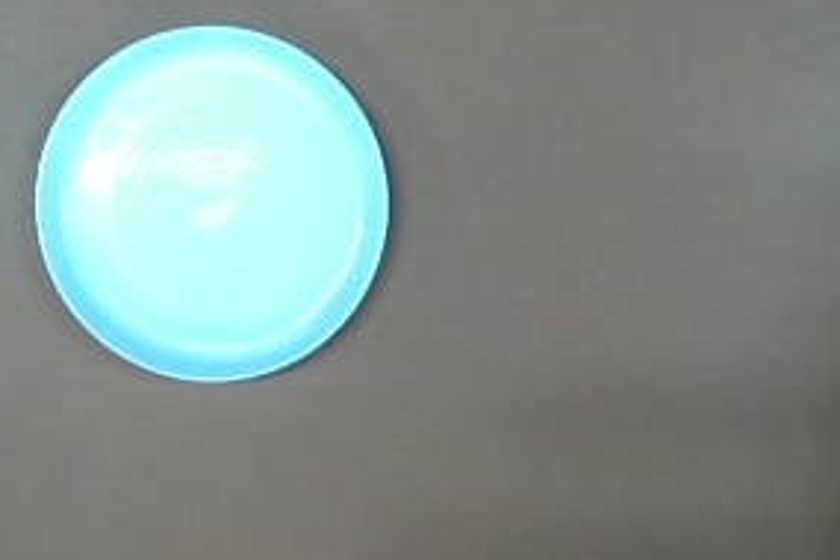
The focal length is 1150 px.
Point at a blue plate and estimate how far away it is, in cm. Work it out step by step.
Location: (210, 175)
Edge pixels: (212, 28), (212, 381)
Span in pixels = 381 - 28 = 353 px
True span ≈ 18.6 cm
Depth = focal length · true span / span in pixels = 1150 · 18.6 / 353 = 60.6 cm
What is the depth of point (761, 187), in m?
0.612
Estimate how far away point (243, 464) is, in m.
0.629
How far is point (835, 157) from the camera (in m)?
0.610
